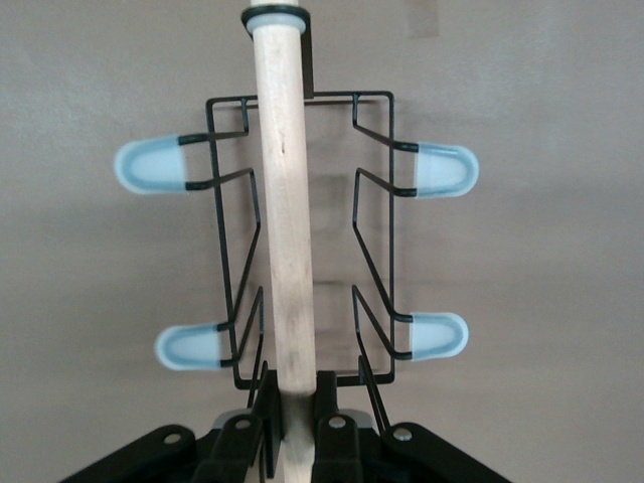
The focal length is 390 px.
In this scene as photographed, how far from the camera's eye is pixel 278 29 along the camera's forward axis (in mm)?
117

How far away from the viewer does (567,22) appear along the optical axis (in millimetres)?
281

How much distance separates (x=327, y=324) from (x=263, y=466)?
0.704 feet

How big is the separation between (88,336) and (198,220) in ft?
0.477

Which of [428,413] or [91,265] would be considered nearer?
[91,265]

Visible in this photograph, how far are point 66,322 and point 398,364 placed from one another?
0.290 m

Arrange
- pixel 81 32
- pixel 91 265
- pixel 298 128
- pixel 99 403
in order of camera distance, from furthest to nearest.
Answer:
pixel 99 403 → pixel 91 265 → pixel 81 32 → pixel 298 128

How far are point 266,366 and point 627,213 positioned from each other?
12.65 inches

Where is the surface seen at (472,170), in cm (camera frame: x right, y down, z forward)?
(5.1, -2.6, 13.5)

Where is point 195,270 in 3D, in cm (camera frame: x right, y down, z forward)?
(-10.7, 2.0, 32.3)

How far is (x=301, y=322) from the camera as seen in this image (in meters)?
0.133

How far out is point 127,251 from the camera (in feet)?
1.047

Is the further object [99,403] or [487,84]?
[99,403]

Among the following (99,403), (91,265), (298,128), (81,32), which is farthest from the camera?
(99,403)

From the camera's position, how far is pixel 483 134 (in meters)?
0.298

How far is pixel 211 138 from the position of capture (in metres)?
0.283

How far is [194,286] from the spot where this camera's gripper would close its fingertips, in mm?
191

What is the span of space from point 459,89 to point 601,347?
0.833 ft

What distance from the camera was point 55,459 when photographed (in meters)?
0.363

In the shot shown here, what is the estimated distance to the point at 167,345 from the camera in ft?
0.515

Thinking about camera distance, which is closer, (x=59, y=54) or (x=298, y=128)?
(x=298, y=128)

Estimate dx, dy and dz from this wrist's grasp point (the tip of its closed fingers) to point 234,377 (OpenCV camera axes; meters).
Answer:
(-0.067, 0.052, 0.171)

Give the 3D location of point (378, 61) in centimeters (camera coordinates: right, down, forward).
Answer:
(4.0, -13.6, 28.7)

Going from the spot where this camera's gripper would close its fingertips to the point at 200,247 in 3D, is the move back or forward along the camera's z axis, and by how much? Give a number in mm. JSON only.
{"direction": "forward", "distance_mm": 154}

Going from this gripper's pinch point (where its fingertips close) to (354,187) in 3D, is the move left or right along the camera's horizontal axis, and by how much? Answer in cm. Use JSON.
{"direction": "right", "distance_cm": 3.4}

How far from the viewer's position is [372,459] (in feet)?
0.353
